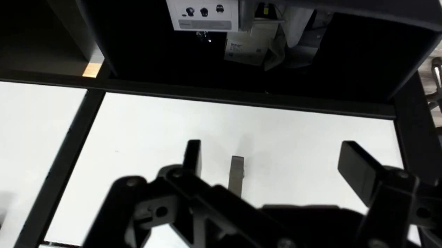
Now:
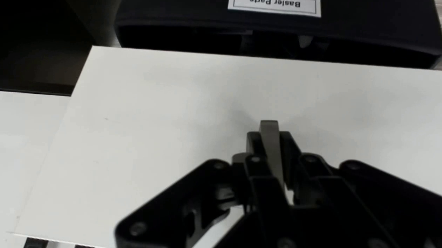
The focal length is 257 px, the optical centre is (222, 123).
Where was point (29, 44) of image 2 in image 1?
[0, 40]
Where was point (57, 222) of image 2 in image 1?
out of view
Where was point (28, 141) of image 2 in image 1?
out of view
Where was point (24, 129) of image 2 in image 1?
out of view
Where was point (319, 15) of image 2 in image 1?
out of view
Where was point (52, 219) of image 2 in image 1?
out of view
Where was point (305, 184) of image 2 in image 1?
on the gripper
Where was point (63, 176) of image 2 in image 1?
out of view
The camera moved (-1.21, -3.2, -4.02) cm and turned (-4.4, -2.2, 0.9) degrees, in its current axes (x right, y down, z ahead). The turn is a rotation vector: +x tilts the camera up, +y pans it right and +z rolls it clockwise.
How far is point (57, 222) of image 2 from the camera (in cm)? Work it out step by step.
In image 1: out of view, so can't triangulate
Depth ≈ 17.4 cm
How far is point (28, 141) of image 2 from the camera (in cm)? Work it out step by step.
In image 1: out of view, so can't triangulate
Depth ≈ 34.1 cm
